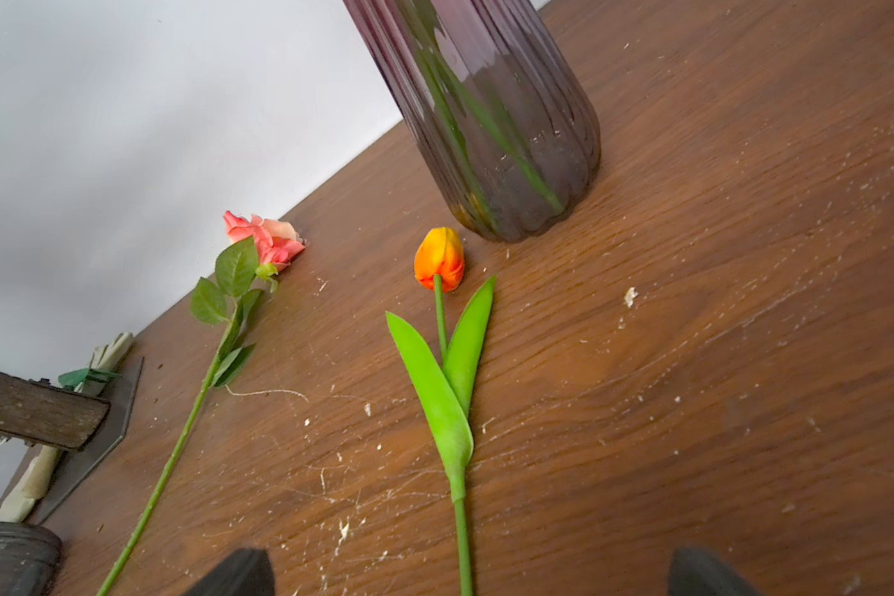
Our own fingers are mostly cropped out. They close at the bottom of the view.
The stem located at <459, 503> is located 110 mm from the end effector's fingertips.
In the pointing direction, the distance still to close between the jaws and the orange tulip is 208 mm.
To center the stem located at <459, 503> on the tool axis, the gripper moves 1 mm left and 71 mm down.
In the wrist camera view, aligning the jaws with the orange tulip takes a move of 11 mm left and 2 mm up.
